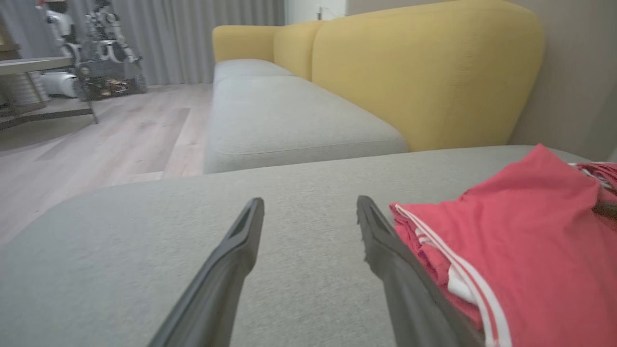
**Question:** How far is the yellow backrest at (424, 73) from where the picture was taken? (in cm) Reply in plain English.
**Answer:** Measured from the camera, the yellow backrest at (424, 73) is 64 centimeters away.

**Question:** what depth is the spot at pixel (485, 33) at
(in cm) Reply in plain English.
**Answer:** The z-distance from the camera to the spot at pixel (485, 33) is 52 centimeters.

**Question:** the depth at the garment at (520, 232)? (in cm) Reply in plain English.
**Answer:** The garment at (520, 232) lies at roughly 21 centimeters from the camera.

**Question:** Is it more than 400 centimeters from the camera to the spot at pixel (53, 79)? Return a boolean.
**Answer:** false

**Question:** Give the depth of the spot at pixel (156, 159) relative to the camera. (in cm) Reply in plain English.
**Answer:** The spot at pixel (156, 159) is at a depth of 123 centimeters.

